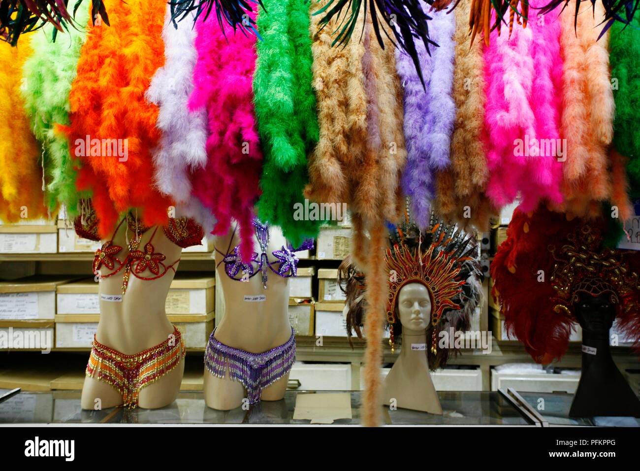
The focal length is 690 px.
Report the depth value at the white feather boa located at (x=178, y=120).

About 1.72 metres.

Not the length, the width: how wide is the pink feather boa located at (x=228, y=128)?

About 0.12 metres.

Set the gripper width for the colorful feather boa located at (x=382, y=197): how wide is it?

About 0.12 metres.

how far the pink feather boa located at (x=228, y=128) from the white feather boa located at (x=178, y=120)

About 0.12 metres.

